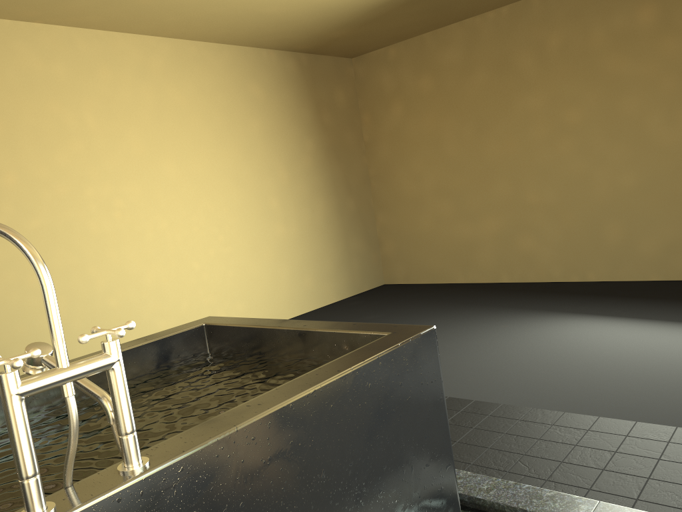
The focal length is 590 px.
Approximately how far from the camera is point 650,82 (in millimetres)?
4894

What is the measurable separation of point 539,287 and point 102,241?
3.85 metres

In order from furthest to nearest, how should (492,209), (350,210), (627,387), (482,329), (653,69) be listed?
1. (350,210)
2. (492,209)
3. (653,69)
4. (482,329)
5. (627,387)

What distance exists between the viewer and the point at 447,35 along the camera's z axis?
19.7 ft

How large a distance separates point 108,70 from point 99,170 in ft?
2.59

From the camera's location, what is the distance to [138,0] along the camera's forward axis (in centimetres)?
404

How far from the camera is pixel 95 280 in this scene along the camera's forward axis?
440cm

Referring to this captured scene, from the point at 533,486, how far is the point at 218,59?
4546 mm

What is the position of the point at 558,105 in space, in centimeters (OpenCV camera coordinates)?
(199, -129, 540)

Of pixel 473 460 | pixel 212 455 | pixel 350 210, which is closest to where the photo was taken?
pixel 212 455

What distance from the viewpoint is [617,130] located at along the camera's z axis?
5.12 meters

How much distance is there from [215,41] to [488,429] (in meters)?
4.13

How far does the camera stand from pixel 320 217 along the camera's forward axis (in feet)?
20.6

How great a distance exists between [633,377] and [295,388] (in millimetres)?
2398

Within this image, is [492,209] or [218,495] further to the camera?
[492,209]

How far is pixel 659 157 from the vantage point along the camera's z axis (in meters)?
4.95

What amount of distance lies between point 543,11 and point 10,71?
4403mm

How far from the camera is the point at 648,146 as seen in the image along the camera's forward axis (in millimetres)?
4985

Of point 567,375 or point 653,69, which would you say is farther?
point 653,69

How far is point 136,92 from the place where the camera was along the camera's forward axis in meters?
4.73

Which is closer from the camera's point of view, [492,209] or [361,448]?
[361,448]

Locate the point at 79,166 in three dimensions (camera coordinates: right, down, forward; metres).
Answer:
(-1.93, -0.59, 4.35)

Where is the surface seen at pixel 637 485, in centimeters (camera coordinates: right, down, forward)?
(103, 83, 206)
